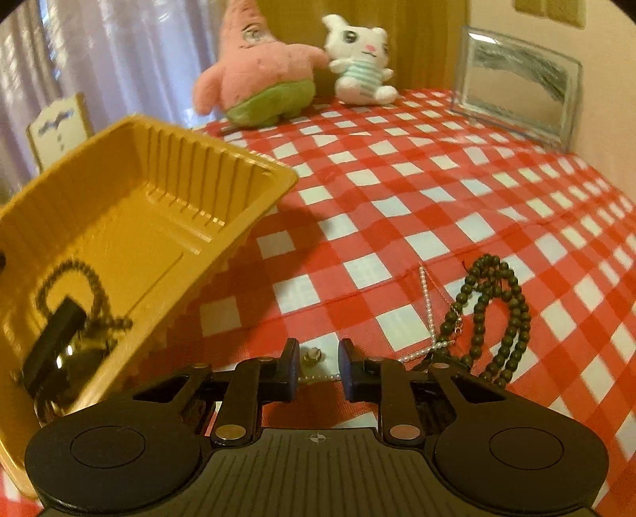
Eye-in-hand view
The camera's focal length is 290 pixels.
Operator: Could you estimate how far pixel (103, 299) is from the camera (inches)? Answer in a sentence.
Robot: Pixel (103, 299) sits 7.2in from the camera.
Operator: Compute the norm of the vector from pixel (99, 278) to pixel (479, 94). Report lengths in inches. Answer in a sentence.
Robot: The distance of pixel (99, 278) from pixel (479, 94) is about 22.8in.
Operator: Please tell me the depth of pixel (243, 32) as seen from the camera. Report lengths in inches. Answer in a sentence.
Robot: The camera is separated from pixel (243, 32) by 13.2in.
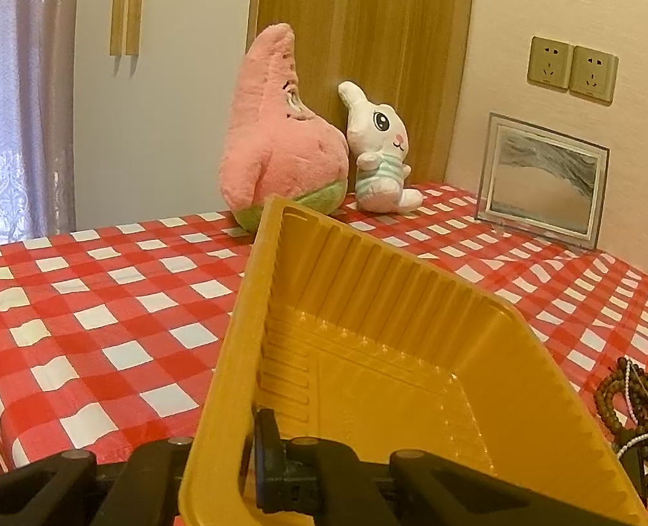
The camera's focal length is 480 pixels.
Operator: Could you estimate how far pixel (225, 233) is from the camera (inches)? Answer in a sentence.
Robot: Pixel (225, 233) sits 21.4in from the camera.
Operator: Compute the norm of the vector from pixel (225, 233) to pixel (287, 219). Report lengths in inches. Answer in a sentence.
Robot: The distance of pixel (225, 233) from pixel (287, 219) is about 9.9in.
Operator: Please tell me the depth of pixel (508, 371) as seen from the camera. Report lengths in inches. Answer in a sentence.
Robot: The camera is separated from pixel (508, 371) by 11.7in.
